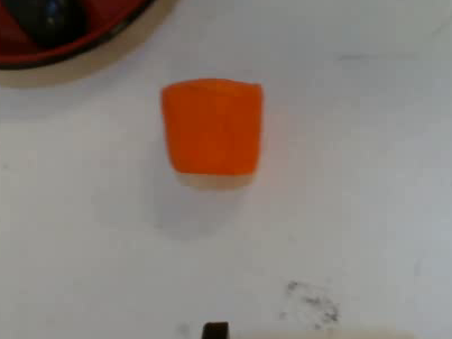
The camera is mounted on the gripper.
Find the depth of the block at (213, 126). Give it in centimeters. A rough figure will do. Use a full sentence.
The block at (213, 126) is at a depth of 37 centimeters.
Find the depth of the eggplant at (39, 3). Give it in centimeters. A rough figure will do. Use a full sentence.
The eggplant at (39, 3) is at a depth of 40 centimeters.
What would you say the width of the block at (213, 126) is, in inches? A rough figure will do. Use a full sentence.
From the image, the width of the block at (213, 126) is estimated at 2 inches.
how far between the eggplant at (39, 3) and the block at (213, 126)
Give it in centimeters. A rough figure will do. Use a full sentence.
The Euclidean distance from the eggplant at (39, 3) to the block at (213, 126) measures 13 centimeters.
